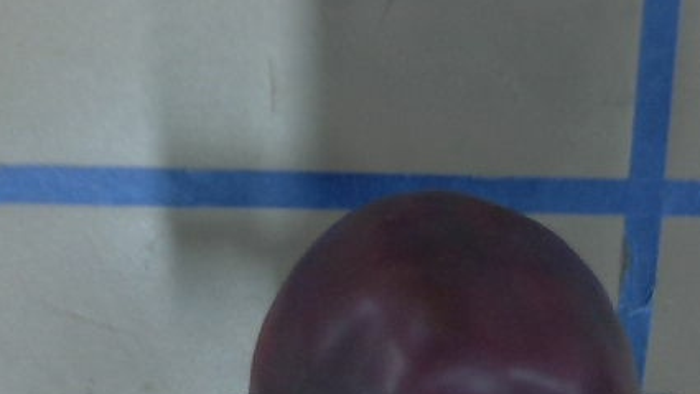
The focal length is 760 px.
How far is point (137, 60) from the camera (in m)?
0.18
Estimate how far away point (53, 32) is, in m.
0.18
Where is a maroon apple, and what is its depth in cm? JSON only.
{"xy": [445, 383], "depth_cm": 11.7}
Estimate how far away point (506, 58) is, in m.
0.19
